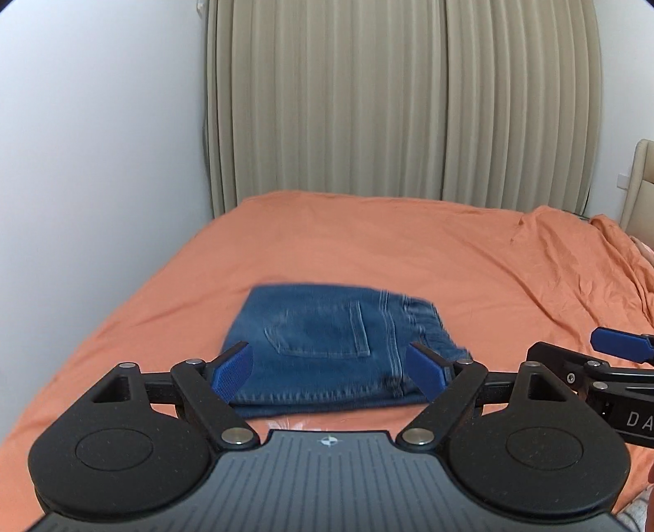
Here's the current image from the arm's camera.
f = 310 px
Input: What's the camera's distance to the surface at (x=193, y=131)?
Output: roughly 1.33 m
Input: For this photo, is the surface at (x=358, y=376) or the surface at (x=379, y=16) closer to the camera?
Output: the surface at (x=358, y=376)
Input: Along the viewing direction, how far away is the surface at (x=166, y=251)?
Output: roughly 1.20 m
Input: How far into the scene is the surface at (x=378, y=152), counting from the camera?
Output: roughly 1.54 m
Input: how far away is the surface at (x=140, y=207) from the camera in this shot
Output: roughly 1.01 m
Input: Need depth of the surface at (x=184, y=388) from the camera.
Output: roughly 0.08 m
